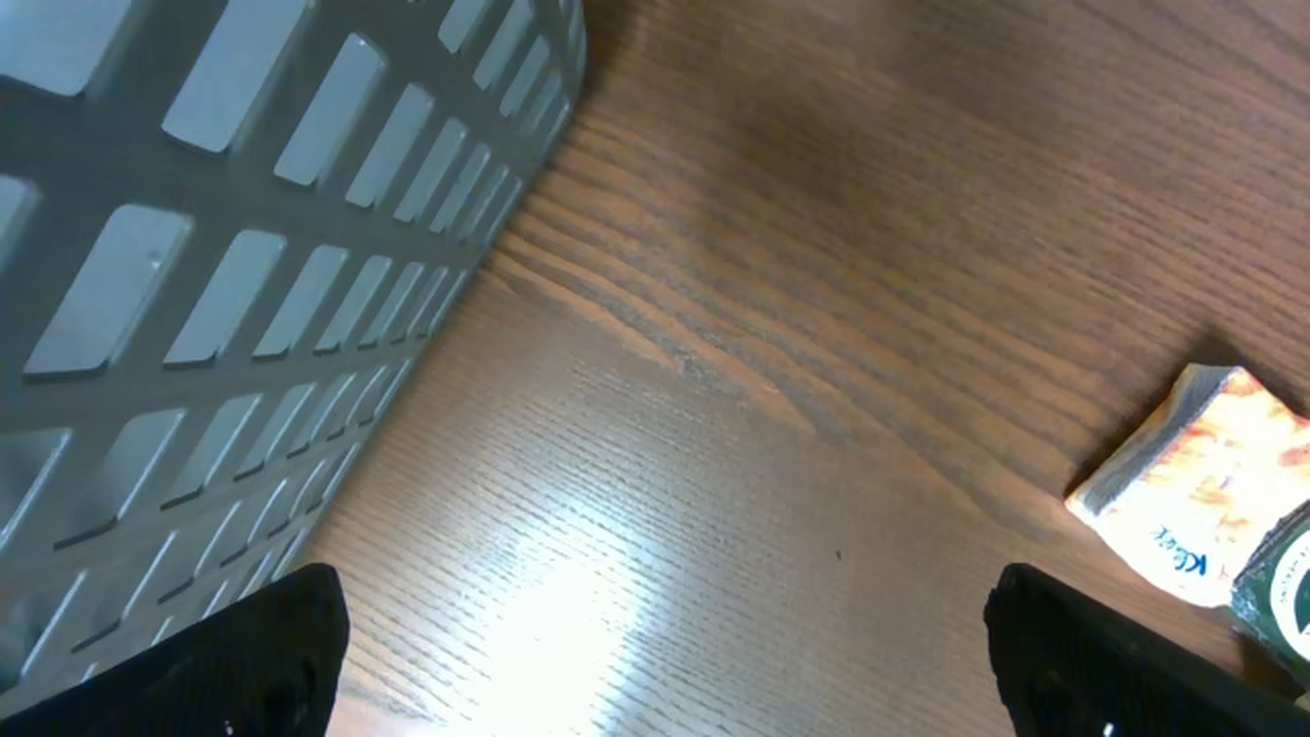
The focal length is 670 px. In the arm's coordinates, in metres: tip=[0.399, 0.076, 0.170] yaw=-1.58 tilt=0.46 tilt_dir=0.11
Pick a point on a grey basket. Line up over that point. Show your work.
Grey basket: at (275, 152)
Spot straight below the gripper: (682, 451)
Error right in the picture ≈ -0.061 m
Error up in the picture ≈ 0.067 m
Picture right, in the arm's axes = (cos(yaw), sin(yaw)) = (cos(-1.58), sin(-1.58)) = (-0.009, -1.000)
Picture up, in the arm's axes = (-sin(yaw), cos(yaw)) = (1.000, -0.009)
Move = error right × picture right + error up × picture up = -0.061 × (-0.009, -1.000) + 0.067 × (1.000, -0.009) = (0.068, 0.060) m
New position = tip + move = (0.399, 0.076) + (0.068, 0.060) = (0.467, 0.136) m
Distance to move = √(0.068² + 0.060²) = 0.091 m
Lined up before the move (within 0.02 m)? 0.091 ≥ 0.02, so no
